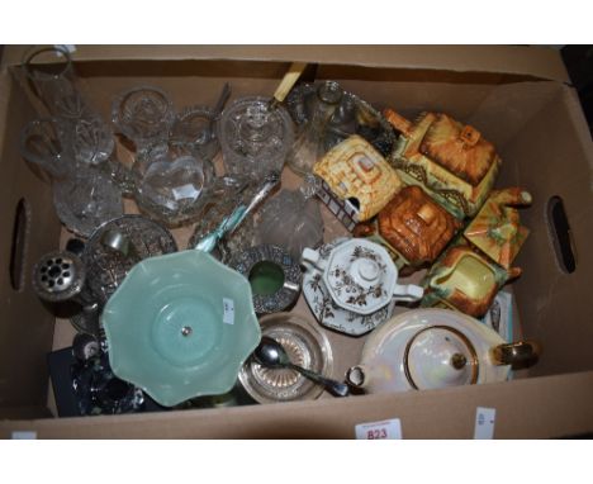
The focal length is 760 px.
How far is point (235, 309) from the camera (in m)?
0.858
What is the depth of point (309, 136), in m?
1.067
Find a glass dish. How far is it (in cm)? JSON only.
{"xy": [344, 118], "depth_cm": 106.5}
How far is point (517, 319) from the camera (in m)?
1.078
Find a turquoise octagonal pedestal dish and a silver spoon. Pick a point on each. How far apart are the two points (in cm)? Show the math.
Turquoise octagonal pedestal dish: pixel (181, 327), depth ≈ 89.5 cm
Silver spoon: pixel (283, 360), depth ≈ 94.3 cm
Offset across the image ≈ 12.7 cm
Depth offset = 94.3 - 89.5 = 4.8 cm
Total distance = √(offset across the image² + depth offset²) = √(12.7² + 4.8²) = 13.6 cm
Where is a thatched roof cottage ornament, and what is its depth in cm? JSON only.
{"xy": [445, 161], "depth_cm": 100.0}
